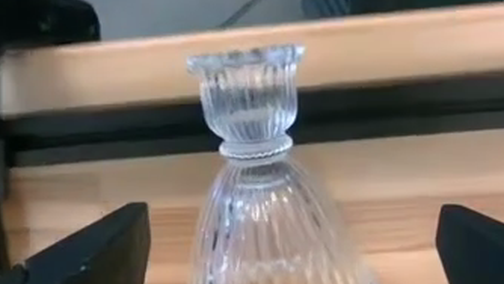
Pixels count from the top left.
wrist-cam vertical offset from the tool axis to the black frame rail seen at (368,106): up by 0.5 cm
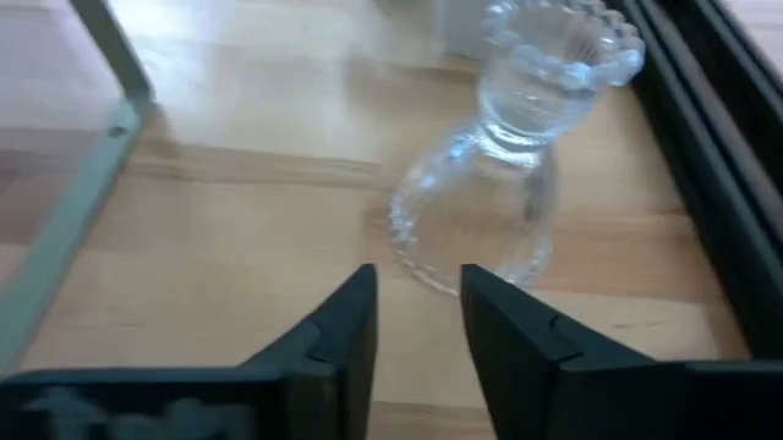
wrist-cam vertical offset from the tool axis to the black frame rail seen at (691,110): up by 3.8 cm
